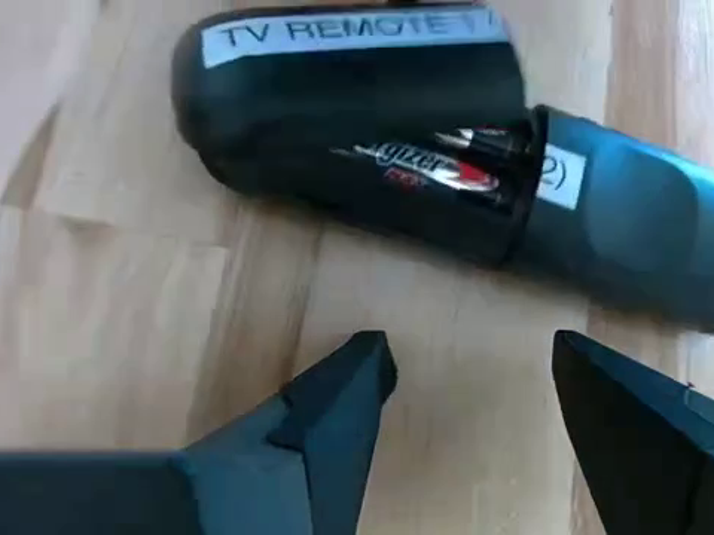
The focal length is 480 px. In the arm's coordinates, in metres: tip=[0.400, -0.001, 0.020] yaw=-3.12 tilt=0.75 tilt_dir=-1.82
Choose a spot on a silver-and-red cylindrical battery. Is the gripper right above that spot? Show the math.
Silver-and-red cylindrical battery: at (439, 161)
Spot straight below the gripper: (472, 354)
Error right in the image ≈ -0.014 m
Error up in the image ≈ 0.031 m
Image right, in the arm's axes = (cos(yaw), sin(yaw)) = (cos(-3.12), sin(-3.12)) = (-1.000, -0.022)
Image up, in the arm's axes = (-sin(yaw), cos(yaw)) = (0.022, -1.000)
Move = error right · image right + error up · image up = -0.014 · (-1.000, -0.022) + 0.031 · (0.022, -1.000) = (0.015, -0.031) m
Target = tip + move = (0.400, -0.001) + (0.015, -0.031) = (0.415, -0.032) m
Length of the move = √(0.015² + (-0.031)²) = 0.034 m
Lined up (within 0.02 m)? 0.034 ≥ 0.02, so no
